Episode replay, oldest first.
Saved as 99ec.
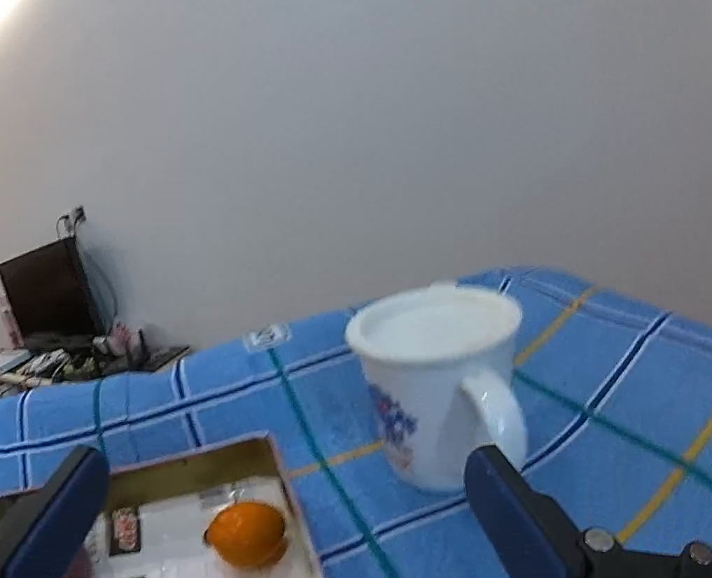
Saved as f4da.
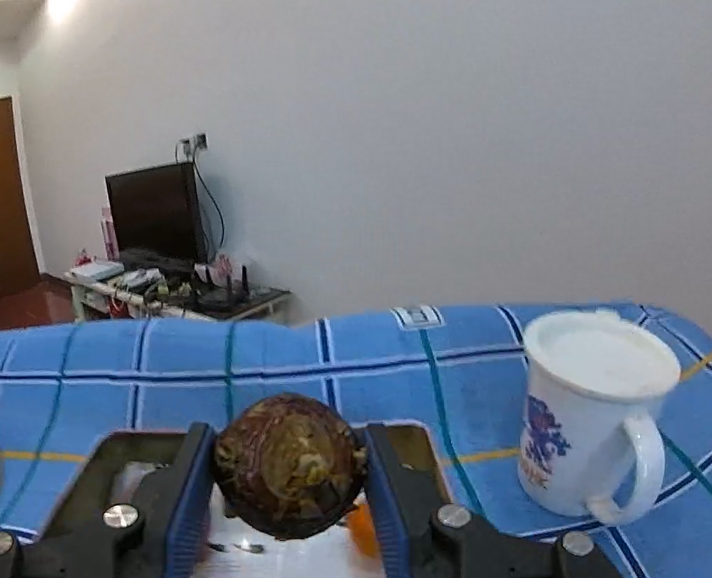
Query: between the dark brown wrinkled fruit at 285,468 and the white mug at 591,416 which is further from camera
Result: The white mug
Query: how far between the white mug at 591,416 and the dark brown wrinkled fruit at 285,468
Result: Roughly 0.163 m
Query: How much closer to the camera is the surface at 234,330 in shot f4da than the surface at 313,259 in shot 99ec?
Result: 0.938 m
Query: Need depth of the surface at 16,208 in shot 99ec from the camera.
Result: Roughly 1.702 m
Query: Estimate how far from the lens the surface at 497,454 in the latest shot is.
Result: Roughly 0.270 m
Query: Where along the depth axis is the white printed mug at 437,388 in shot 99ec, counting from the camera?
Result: Roughly 0.200 m
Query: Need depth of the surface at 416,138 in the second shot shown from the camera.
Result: Roughly 1.192 m
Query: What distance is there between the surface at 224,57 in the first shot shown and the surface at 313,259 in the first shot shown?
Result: Roughly 0.705 m
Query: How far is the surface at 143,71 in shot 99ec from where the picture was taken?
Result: Roughly 1.245 m
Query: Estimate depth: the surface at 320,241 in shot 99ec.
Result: Roughly 1.253 m
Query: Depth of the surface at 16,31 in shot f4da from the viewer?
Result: Roughly 2.711 m
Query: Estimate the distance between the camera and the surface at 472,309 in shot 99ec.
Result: Roughly 0.242 m
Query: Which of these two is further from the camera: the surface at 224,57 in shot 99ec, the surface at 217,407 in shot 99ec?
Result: The surface at 224,57 in shot 99ec
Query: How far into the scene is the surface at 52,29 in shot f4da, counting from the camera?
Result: Roughly 2.319 m
